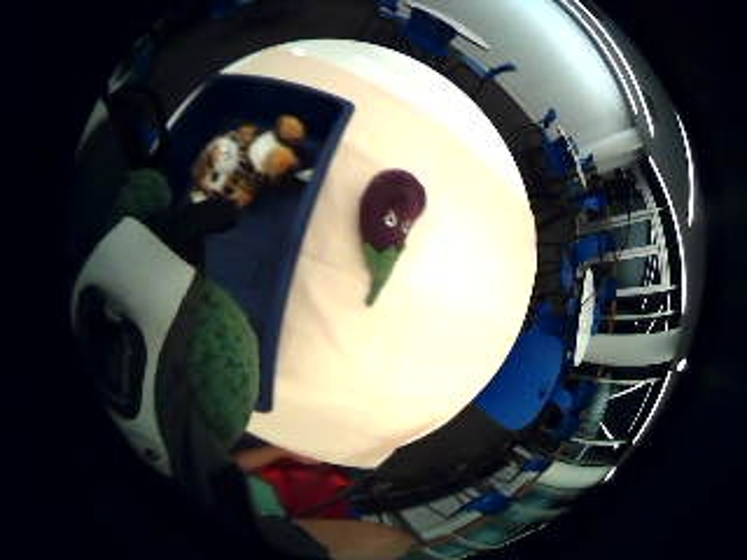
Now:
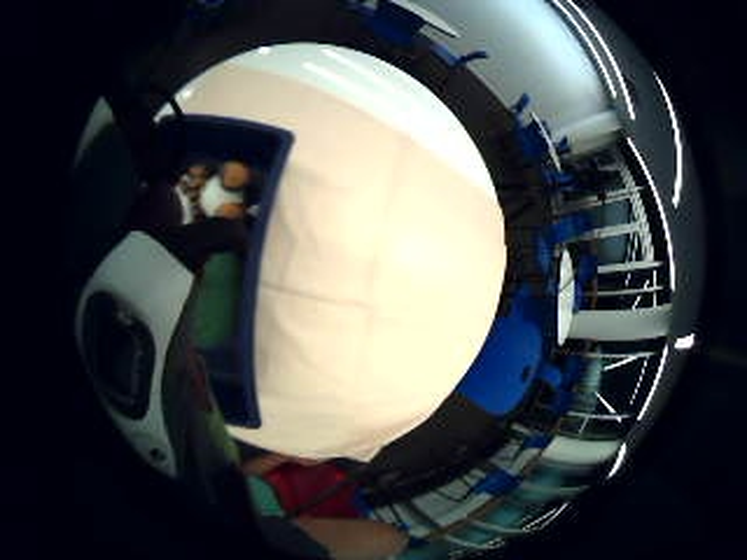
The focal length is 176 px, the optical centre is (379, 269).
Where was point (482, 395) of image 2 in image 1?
[497, 411]
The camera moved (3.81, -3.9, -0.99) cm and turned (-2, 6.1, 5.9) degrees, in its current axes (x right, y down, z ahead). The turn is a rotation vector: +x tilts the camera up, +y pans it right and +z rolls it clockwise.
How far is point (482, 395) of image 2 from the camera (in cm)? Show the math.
Match in image 1: (497, 411)
Lens distortion: too large to triangulate
Estimated depth ≈ 57.7 cm
